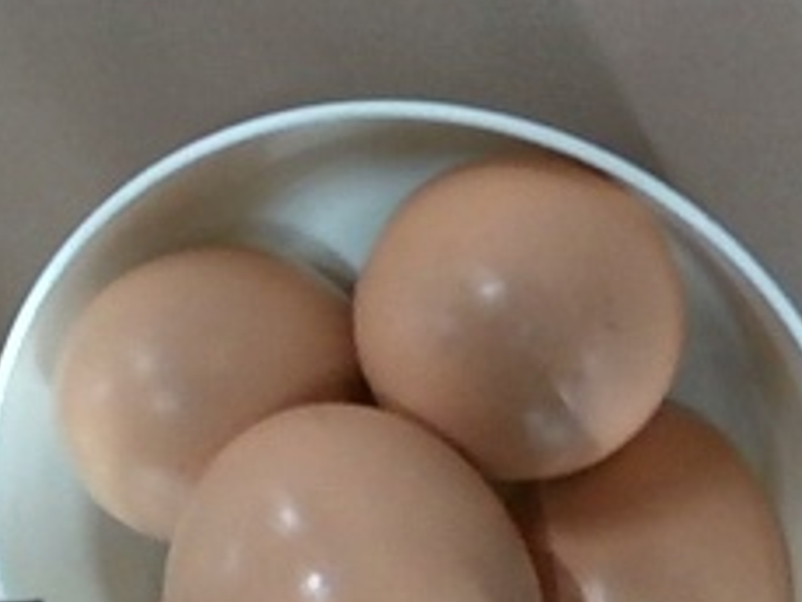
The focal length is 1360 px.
Q1. In terms of the image's left and right, which way does the white bowl at (306, 183) go to reach the egg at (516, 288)?
A1. Right.

Q2. Direction in the image for moving the egg to the white bowl at (306, 183)? Answer up or down.
A2. Up.

Q3. Considering the gripper fingers open to 0.64 inches, is the egg narrow enough to fit between them?
A3. Nope.

